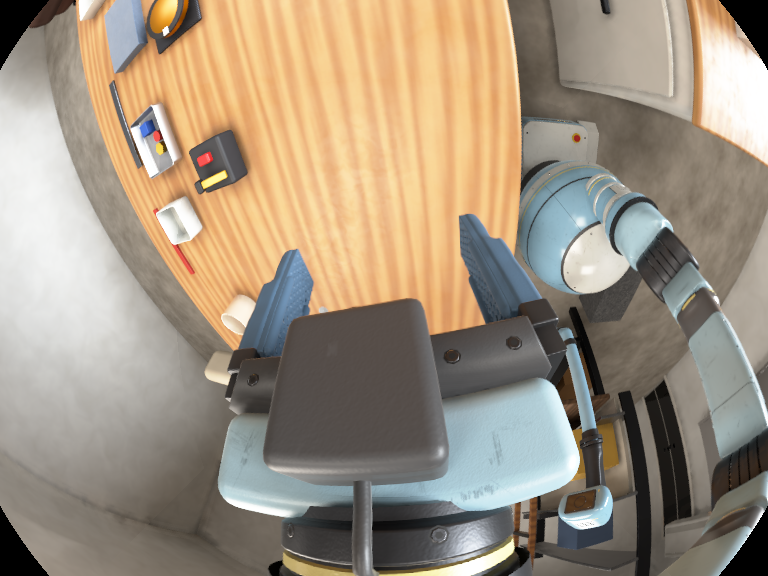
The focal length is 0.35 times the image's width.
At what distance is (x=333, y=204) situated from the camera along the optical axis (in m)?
0.51

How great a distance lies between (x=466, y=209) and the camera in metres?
0.47

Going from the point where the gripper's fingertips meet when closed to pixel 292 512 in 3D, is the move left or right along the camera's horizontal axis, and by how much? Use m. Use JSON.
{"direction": "left", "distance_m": 0.020}

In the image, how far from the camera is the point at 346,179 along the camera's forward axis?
18.53 inches

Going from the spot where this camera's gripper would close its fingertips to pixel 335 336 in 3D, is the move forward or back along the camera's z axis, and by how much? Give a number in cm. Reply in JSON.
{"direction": "back", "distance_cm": 10.4}

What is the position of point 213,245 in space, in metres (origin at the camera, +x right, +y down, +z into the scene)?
(-0.485, -0.121, 0.644)

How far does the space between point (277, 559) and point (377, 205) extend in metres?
4.98

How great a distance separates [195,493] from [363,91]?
5759mm

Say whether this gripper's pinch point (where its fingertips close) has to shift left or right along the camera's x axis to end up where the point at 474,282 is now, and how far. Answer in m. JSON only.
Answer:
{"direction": "right", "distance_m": 0.049}

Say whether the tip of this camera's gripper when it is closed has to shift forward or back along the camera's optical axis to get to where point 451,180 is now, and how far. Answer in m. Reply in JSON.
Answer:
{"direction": "forward", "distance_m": 0.283}

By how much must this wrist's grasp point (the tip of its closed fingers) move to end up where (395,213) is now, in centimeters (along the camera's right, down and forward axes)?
(2.4, -12.3, 34.9)

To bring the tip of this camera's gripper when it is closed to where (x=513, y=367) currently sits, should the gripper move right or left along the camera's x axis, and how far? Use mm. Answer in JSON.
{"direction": "right", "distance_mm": 35}

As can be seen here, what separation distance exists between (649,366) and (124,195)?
21.076 feet

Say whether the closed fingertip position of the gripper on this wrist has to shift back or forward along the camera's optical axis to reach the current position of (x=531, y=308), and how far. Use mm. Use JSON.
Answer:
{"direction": "back", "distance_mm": 74}

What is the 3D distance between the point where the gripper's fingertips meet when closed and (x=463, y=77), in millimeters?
364

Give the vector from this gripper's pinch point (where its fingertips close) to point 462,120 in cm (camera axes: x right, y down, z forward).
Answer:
(13.0, -25.0, 20.5)

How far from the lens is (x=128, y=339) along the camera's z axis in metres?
2.43

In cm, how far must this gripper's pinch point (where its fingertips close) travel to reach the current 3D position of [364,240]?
41.4

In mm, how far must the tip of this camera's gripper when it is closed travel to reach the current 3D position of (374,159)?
347

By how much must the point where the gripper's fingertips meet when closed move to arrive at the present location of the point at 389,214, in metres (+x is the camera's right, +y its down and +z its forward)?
(0.013, -0.122, 0.353)
